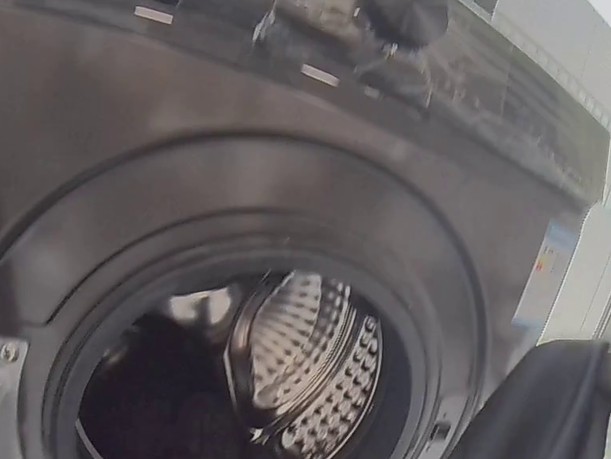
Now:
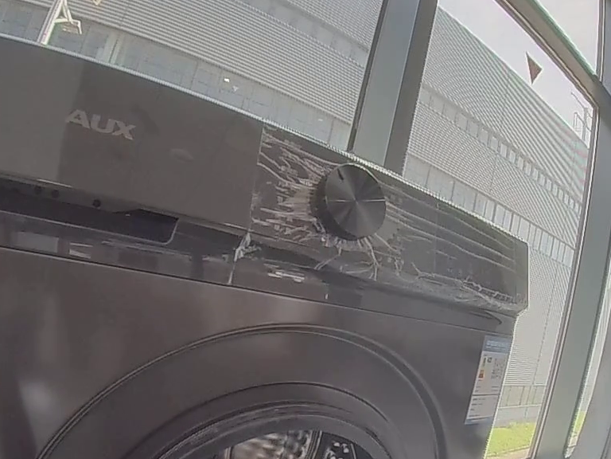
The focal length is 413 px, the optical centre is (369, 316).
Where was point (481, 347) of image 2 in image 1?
[544, 232]
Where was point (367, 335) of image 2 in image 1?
[410, 174]
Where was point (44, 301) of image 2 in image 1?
[26, 61]
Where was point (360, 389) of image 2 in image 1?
[395, 242]
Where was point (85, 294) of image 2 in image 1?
[72, 56]
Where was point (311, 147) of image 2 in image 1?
out of view
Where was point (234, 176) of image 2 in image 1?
out of view
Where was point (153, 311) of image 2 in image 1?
[148, 85]
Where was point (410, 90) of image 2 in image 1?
out of view
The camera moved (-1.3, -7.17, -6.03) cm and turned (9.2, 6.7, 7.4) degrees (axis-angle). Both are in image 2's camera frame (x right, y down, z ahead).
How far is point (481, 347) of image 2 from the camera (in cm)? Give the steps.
In image 1: (544, 232)
Lens distortion: too large to triangulate
Depth ≈ 47.0 cm
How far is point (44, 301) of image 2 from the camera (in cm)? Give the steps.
In image 1: (26, 61)
Lens distortion: too large to triangulate
Depth ≈ 20.4 cm
